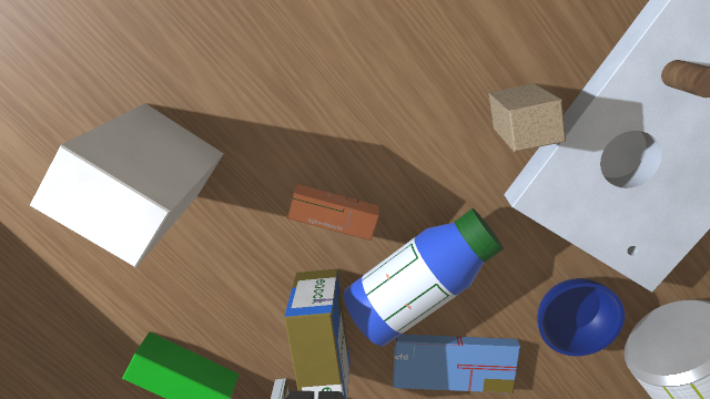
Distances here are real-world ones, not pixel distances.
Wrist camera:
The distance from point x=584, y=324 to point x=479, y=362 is 7.3 cm.
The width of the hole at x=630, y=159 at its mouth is 3.3 cm.
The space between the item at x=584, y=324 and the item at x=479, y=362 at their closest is 1.7 cm.
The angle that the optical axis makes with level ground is 70°.
